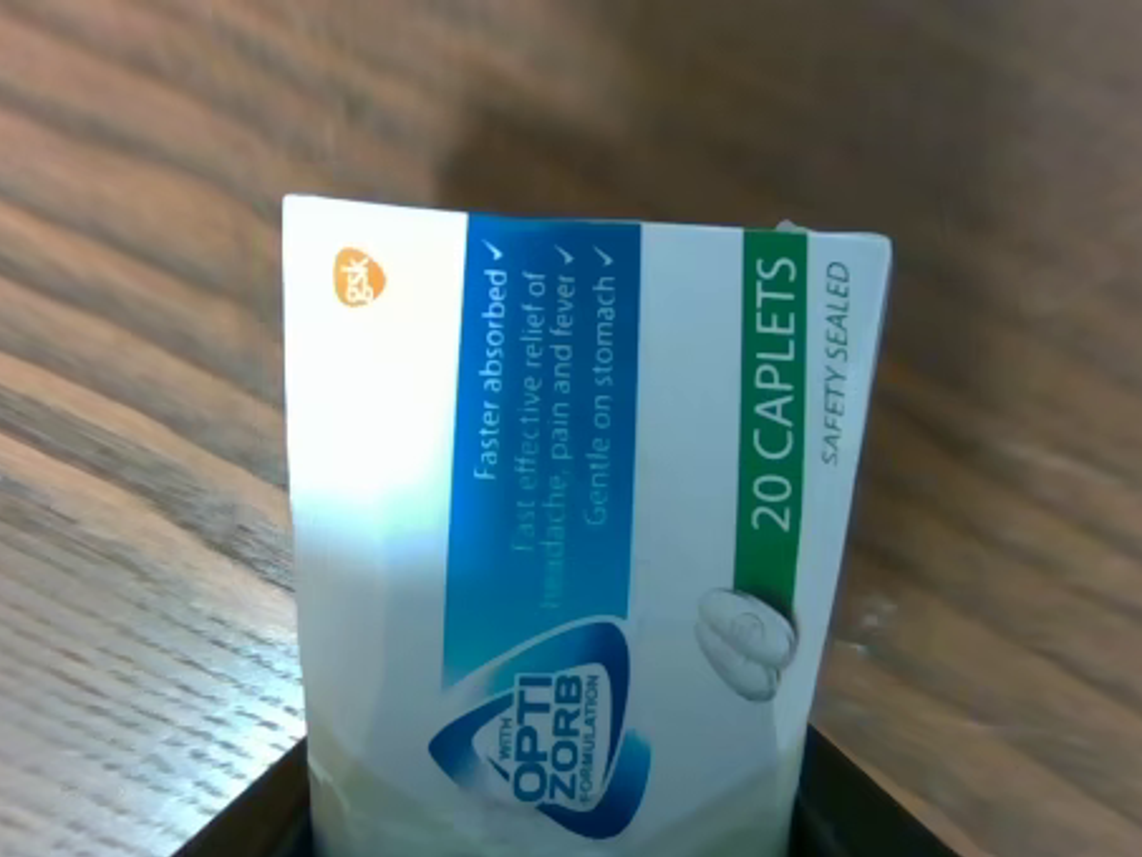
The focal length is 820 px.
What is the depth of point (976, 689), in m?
0.120
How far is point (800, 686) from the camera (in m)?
0.068
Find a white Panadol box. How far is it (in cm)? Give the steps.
Pixel: (581, 381)
Opposite edges: (298, 550), (836, 586)
Apparent size = sqrt((836 - 298)^2 + (586 - 550)^2) = 539 px
Actual size ≈ 4.5 cm
Depth = focal length * actual size / apparent size = 820 * 4.5 / 539 = 6.8 cm
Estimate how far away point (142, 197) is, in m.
0.114
